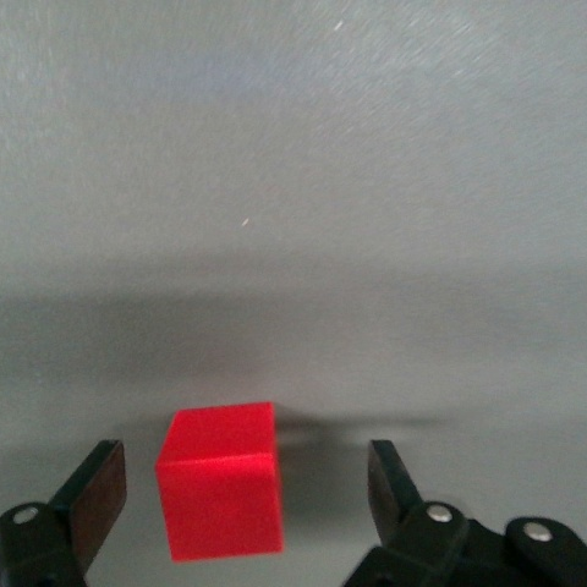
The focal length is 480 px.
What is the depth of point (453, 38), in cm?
14.6
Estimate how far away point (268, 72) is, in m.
0.15
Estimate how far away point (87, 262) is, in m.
0.16
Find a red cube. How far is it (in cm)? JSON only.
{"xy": [217, 467], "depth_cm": 12.9}
